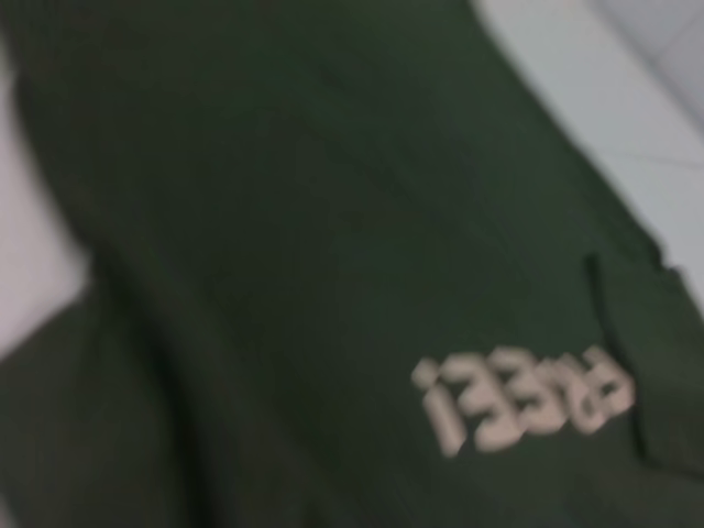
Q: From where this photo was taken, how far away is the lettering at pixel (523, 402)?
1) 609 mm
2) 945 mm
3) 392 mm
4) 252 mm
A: 3
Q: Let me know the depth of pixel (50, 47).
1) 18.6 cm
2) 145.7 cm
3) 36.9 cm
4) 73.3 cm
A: 3
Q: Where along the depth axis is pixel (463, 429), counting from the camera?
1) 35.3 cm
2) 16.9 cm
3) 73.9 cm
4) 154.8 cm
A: 1
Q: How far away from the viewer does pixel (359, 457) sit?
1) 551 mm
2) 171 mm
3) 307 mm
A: 3
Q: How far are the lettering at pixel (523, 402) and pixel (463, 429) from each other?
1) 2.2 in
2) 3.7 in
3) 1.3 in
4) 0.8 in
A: 1
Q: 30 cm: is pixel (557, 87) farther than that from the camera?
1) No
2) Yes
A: 2
